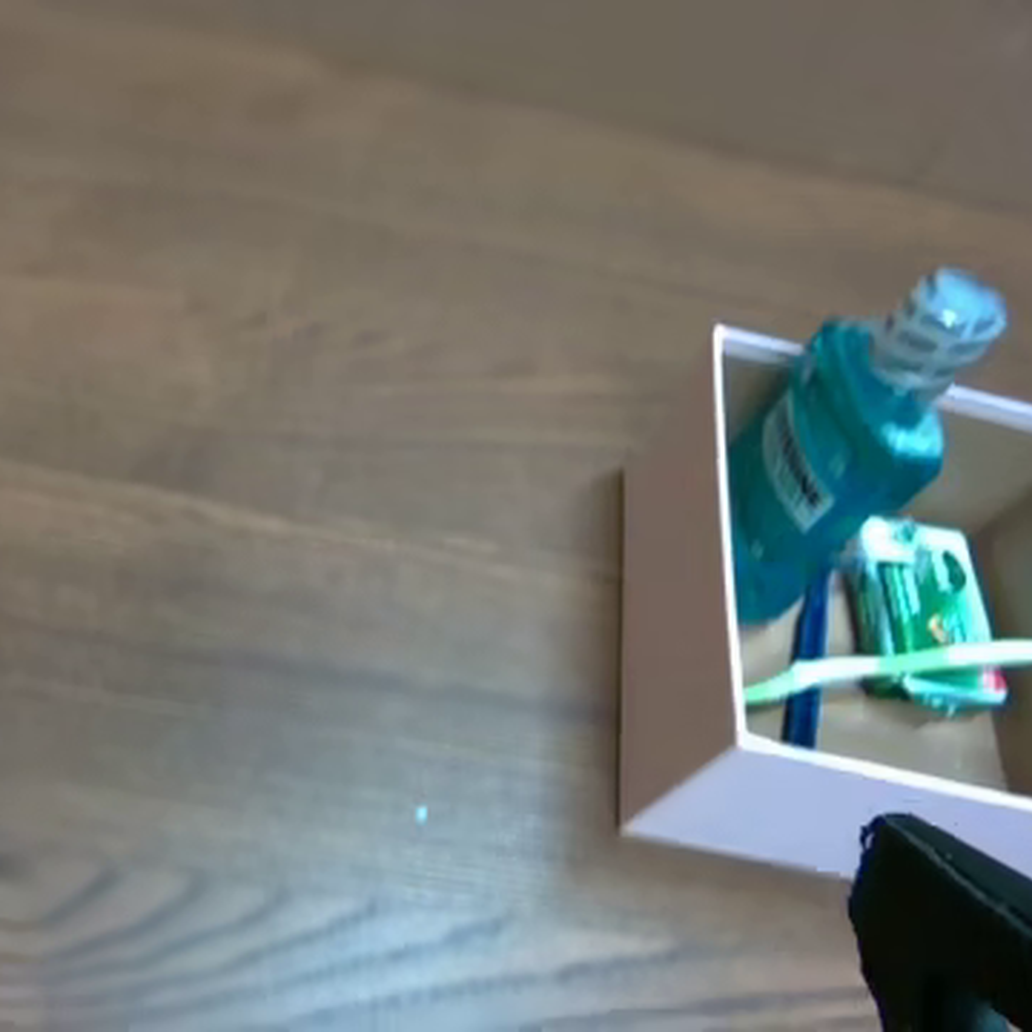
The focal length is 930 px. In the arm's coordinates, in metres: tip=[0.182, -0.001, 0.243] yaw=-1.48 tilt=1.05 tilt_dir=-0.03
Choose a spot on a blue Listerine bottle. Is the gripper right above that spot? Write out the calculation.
Blue Listerine bottle: pixel (841, 448)
Spot straight below the gripper: below the picture
Error right in the picture ≈ 0.192 m
Error up in the picture ≈ 0.185 m
Picture right, in the arm's axes = (cos(yaw), sin(yaw)) = (cos(-1.48), sin(-1.48)) = (0.091, -0.996)
Picture up, in the arm's axes = (-sin(yaw), cos(yaw)) = (0.996, 0.091)
Move = error right × picture right + error up × picture up = 0.192 × (0.091, -0.996) + 0.185 × (0.996, 0.091) = (0.202, -0.174) m
Target = tip + move = (0.182, -0.001) + (0.202, -0.174) = (0.384, -0.175) m
Distance to move = √(0.202² + (-0.174)²) = 0.267 m
Lined up (within 0.02 m)? 0.267 ≥ 0.02, so no
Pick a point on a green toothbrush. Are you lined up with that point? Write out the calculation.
Green toothbrush: pixel (809, 675)
Spot straight below the gripper: below the picture
Error right in the picture ≈ 0.228 m
Error up in the picture ≈ 0.141 m
Picture right, in the arm's axes = (cos(yaw), sin(yaw)) = (cos(-1.48), sin(-1.48)) = (0.091, -0.996)
Picture up, in the arm's axes = (-sin(yaw), cos(yaw)) = (0.996, 0.091)
Move = error right × picture right + error up × picture up = 0.228 × (0.091, -0.996) + 0.141 × (0.996, 0.091) = (0.161, -0.214) m
Target = tip + move = (0.182, -0.001) + (0.161, -0.214) = (0.343, -0.215) m
Distance to move = √(0.161² + (-0.214)²) = 0.268 m
Lined up (within 0.02 m)? 0.268 ≥ 0.02, so no
